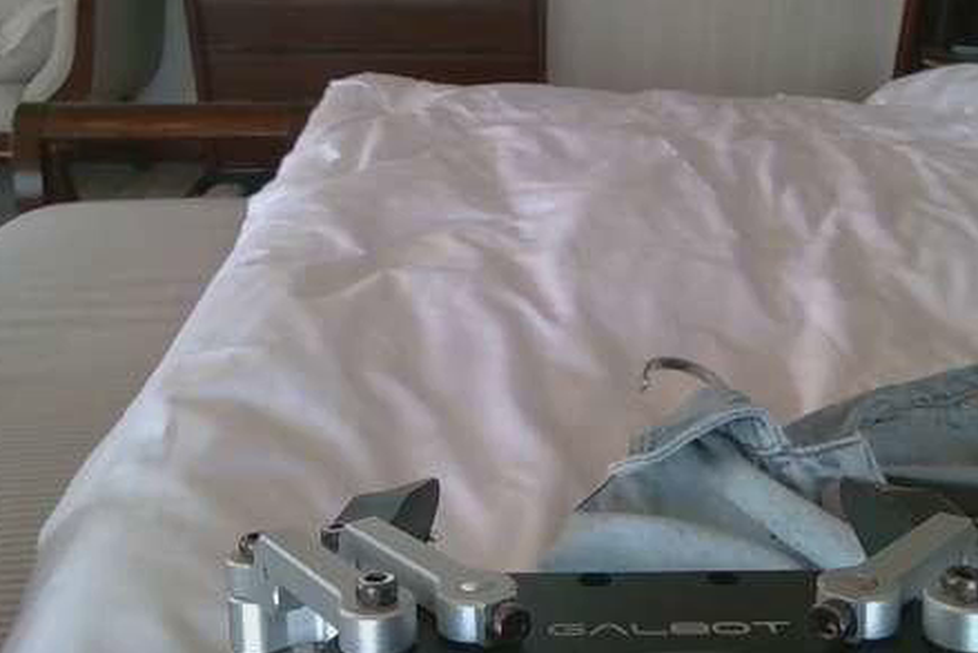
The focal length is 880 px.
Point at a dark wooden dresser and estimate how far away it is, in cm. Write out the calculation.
Position in the image: (301, 3)
Edge pixels: (188, 7), (544, 7)
Apparent span = 544 - 188 = 356 px
Real span ≈ 112.3 cm
Depth = focal length * real span / apparent span = 880 * 112.3 / 356 = 277.6 cm
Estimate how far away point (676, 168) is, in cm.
103.8
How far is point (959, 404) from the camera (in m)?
0.505
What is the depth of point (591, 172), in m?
1.004
